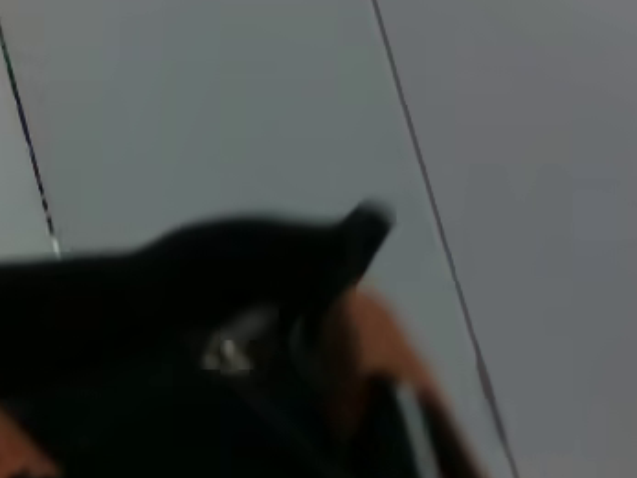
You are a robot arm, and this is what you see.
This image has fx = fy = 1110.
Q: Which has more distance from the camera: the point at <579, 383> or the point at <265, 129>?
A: point at <265, 129>
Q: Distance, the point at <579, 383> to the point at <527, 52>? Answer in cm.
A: 16.2
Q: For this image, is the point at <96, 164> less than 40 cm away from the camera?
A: no
